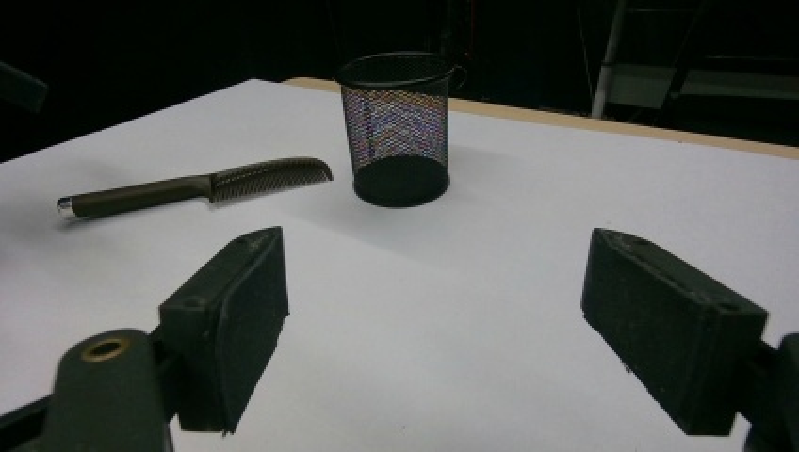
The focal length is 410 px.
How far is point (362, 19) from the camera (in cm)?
158.6
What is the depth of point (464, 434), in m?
0.176
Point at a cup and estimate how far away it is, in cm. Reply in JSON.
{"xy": [394, 83], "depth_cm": 26.7}
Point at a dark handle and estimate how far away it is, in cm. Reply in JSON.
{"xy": [140, 196], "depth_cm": 34.0}
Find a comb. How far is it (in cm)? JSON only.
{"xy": [274, 176], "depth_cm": 37.1}
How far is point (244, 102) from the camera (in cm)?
56.3
